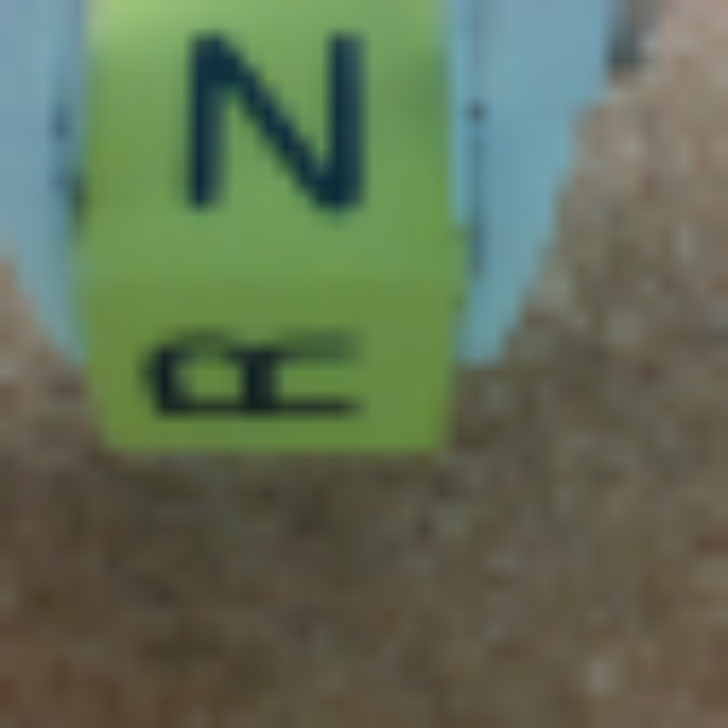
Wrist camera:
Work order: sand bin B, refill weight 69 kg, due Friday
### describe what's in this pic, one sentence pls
A green block with dark letters on its faces sits between light blue gripper-like fingers over a speckled brown surface.

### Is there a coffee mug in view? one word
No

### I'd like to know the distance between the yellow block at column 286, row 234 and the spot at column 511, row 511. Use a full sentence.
In the real scene, the yellow block at column 286, row 234 and the spot at column 511, row 511 are separated by 5.3 cm, point to point.

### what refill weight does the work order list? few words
69 kg

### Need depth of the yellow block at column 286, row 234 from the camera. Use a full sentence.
The distance from the camera to the yellow block at column 286, row 234 is 16.8 cm.

